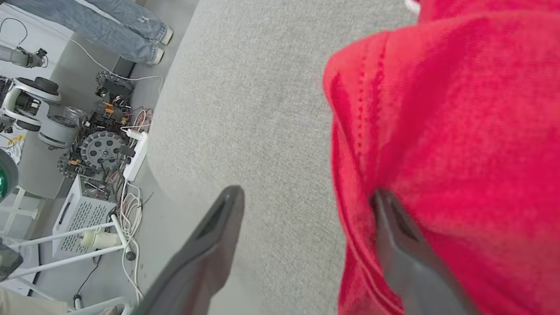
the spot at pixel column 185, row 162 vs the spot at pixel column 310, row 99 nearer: The spot at pixel column 310, row 99
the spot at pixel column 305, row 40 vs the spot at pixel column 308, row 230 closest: The spot at pixel column 308, row 230
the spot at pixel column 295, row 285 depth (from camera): 17.6 centimeters
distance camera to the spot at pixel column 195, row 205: 28.4 centimeters
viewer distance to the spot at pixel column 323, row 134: 17.9 centimeters
